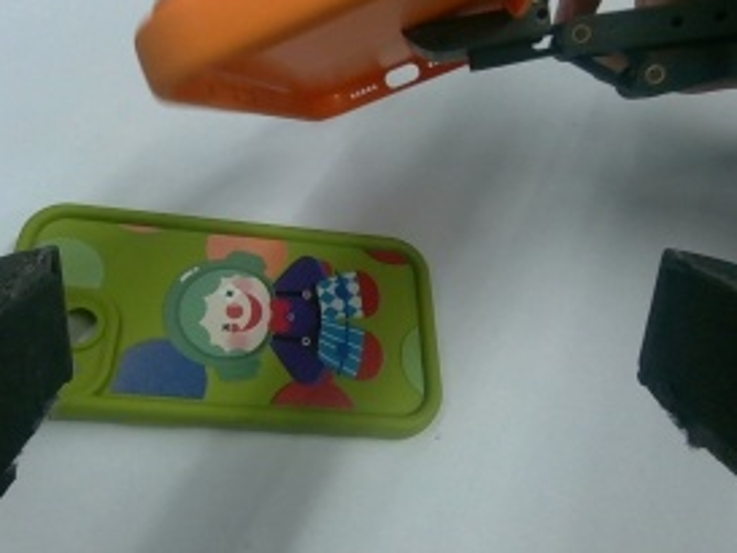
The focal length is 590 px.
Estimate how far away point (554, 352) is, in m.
0.233
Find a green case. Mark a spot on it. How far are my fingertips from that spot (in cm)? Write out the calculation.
Where the fingertips would meet: pixel (352, 268), depth ≈ 11.4 cm
Green case: pixel (252, 327), depth ≈ 20.5 cm
Forward = object depth − fingertip depth = 20.5 − 11.4 = 9.1 cm
Right of the fingertips ≈ -2.7 cm
Down from the fingertips ≈ 2.7 cm
Total distance = √(forward² + right² + down²) = √(9.1² + (-2.7)² + 2.7²) = 9.9 cm
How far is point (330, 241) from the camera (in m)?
0.229
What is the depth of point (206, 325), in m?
0.203
